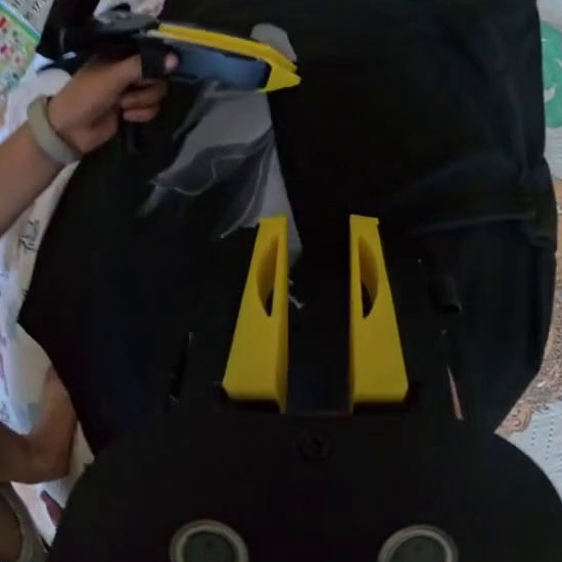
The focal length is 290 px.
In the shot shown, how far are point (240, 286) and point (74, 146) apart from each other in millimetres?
224

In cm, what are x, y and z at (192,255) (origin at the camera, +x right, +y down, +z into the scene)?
(-7.3, -1.9, 23.2)

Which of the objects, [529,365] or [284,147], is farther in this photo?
[284,147]

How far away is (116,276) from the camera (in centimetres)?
26.7

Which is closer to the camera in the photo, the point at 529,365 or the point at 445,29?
the point at 529,365

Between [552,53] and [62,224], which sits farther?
[62,224]

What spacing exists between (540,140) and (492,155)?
0.048 meters

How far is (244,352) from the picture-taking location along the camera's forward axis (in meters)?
0.073

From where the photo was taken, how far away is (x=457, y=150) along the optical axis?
157 mm

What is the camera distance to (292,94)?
8.37 inches

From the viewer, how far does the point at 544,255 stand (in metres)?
0.134

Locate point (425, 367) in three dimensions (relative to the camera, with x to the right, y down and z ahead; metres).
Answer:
(0.035, 0.022, 0.064)

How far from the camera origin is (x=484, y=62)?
0.147m

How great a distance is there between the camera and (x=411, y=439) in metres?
0.049

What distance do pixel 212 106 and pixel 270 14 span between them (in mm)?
144

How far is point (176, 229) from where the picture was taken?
0.243 m

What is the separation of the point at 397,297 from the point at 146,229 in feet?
0.807

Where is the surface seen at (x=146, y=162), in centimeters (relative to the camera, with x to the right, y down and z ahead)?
(-14.7, -11.8, 27.2)

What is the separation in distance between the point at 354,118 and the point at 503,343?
0.629 feet

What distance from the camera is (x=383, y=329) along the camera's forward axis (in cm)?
7.3

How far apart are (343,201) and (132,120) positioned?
189 millimetres
